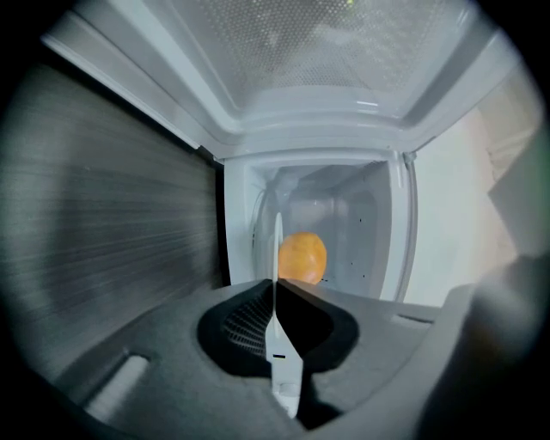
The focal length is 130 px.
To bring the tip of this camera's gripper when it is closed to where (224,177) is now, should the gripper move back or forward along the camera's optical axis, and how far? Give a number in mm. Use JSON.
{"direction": "forward", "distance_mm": 55}

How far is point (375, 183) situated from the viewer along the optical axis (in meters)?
0.162

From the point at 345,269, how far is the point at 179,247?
371mm

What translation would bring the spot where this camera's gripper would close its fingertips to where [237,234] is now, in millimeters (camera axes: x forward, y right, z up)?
(60, -59, 32)

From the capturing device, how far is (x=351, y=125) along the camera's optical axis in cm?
9.2

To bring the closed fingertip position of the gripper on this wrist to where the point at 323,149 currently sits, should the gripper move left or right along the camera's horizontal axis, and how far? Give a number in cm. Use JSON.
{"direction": "right", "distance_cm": 4.9}

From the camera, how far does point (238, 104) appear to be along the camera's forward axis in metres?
0.083

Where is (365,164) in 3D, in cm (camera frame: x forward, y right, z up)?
(15.2, 12.6, 7.5)

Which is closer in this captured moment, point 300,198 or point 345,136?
point 345,136

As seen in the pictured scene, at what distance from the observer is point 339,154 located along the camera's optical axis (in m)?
0.137

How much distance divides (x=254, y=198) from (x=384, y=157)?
0.190 metres

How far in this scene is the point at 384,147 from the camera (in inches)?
4.34

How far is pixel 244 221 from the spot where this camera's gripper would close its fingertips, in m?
0.091

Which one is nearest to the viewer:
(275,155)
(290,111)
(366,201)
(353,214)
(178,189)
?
(290,111)

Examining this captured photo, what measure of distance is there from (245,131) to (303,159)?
0.251 ft

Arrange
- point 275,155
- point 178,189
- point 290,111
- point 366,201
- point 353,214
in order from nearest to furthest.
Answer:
point 290,111 → point 178,189 → point 275,155 → point 366,201 → point 353,214

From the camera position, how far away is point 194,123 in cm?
8.6

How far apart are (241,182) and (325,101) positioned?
12.8 cm

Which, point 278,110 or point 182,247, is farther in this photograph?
point 182,247

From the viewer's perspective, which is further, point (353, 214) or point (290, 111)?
point (353, 214)

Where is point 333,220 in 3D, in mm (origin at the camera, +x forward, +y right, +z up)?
(404, 192, -7)

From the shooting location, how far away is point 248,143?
12.5 cm

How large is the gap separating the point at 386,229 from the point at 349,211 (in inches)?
6.48

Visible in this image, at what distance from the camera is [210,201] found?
0.174m

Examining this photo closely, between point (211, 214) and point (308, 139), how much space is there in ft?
0.513

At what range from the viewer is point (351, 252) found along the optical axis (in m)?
0.293

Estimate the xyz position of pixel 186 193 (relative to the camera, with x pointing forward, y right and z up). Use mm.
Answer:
(133, -103, 29)
